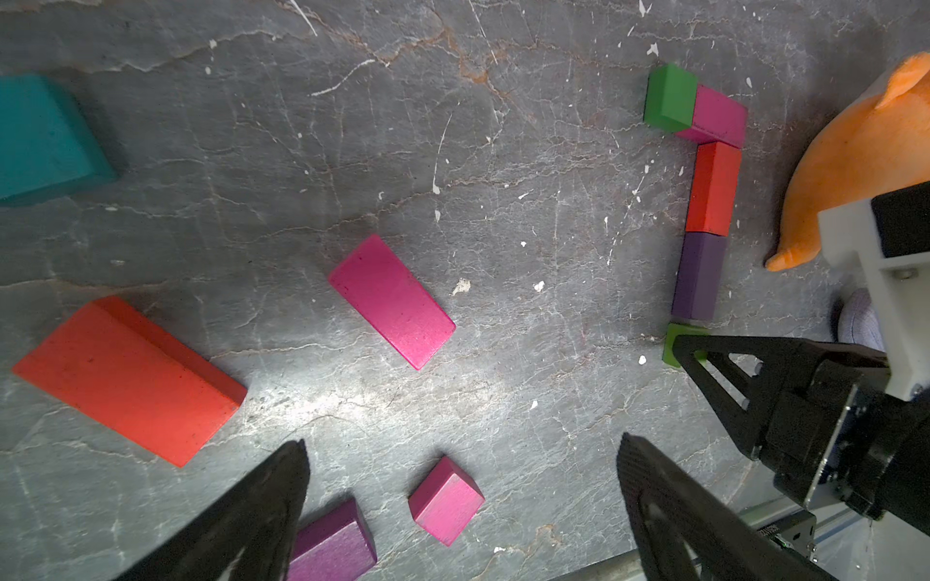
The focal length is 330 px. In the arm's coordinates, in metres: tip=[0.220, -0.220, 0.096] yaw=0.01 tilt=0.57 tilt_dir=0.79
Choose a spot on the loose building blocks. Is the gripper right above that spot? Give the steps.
Loose building blocks: at (393, 301)
Spot straight below the gripper: (398, 369)
Error right in the image ≈ -0.006 m
Error up in the image ≈ 0.036 m
Image right, in the arm's axes = (cos(yaw), sin(yaw)) = (cos(0.01), sin(0.01)) = (1.000, 0.010)
Image up, in the arm's axes = (-sin(yaw), cos(yaw)) = (-0.010, 1.000)
Move = error right × image right + error up × image up = -0.006 × (1.000, 0.010) + 0.036 × (-0.010, 1.000) = (-0.006, 0.036) m
Target = tip + move = (0.220, -0.220) + (-0.006, 0.036) = (0.214, -0.184) m
Distance to move = √((-0.006)² + 0.036²) = 0.036 m
Lined up (within 0.02 m)? 0.036 ≥ 0.02, so no
